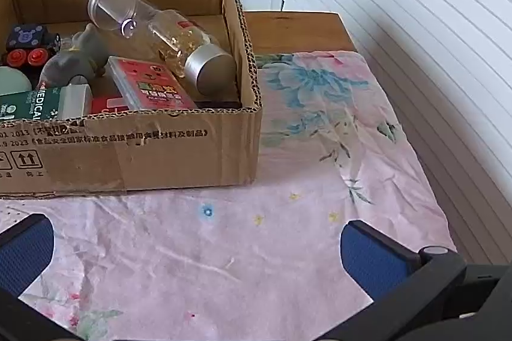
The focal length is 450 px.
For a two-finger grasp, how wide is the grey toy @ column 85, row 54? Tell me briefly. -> Maybe 37 millimeters.
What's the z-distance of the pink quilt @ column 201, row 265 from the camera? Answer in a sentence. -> The depth is 291 millimeters.
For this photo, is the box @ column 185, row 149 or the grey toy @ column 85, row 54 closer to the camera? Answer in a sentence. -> Pretty sure it's the box.
